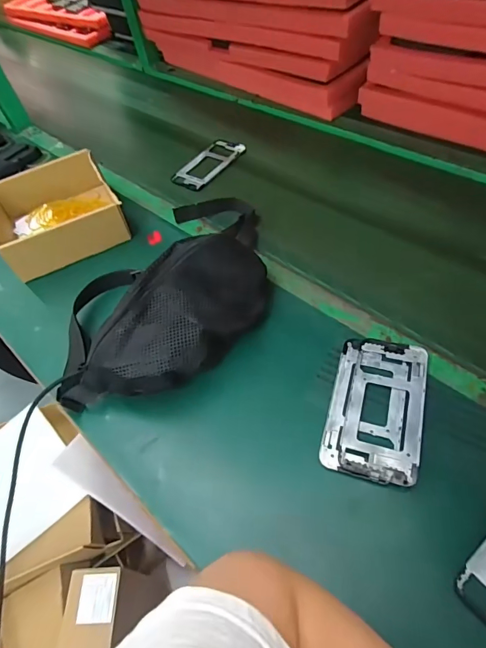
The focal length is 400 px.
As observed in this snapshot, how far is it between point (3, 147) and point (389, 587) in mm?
1080

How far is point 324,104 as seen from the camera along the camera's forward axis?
776mm

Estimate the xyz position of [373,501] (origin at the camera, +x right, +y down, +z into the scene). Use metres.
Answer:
(0.131, 0.178, 0.399)

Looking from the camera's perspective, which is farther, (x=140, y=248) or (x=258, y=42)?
(x=258, y=42)

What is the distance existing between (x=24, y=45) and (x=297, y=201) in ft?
5.760

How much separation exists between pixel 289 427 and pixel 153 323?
0.631 feet

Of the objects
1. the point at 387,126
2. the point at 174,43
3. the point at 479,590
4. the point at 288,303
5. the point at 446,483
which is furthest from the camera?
the point at 174,43

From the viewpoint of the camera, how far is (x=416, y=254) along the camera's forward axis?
1.836 ft

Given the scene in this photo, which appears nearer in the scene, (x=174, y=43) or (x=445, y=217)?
(x=445, y=217)

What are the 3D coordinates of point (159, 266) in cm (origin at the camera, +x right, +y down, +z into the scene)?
(-9.9, -6.8, 46.9)

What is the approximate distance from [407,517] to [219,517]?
188 mm

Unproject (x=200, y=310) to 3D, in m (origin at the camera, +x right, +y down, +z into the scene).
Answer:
(-0.047, -0.015, 0.439)

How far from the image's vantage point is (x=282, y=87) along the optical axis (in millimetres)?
834

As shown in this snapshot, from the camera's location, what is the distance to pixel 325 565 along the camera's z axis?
398mm

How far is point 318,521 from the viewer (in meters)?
0.412

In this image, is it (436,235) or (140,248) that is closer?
(436,235)

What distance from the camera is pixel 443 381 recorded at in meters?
0.441

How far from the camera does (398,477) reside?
15.00 inches

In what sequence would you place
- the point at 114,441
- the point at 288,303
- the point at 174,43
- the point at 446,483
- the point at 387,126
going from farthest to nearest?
the point at 174,43, the point at 387,126, the point at 288,303, the point at 114,441, the point at 446,483

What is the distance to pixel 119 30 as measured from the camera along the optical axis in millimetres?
1233

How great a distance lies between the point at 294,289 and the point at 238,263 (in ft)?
0.326

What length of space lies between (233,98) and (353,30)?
329 millimetres

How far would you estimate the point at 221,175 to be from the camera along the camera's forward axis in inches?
29.77
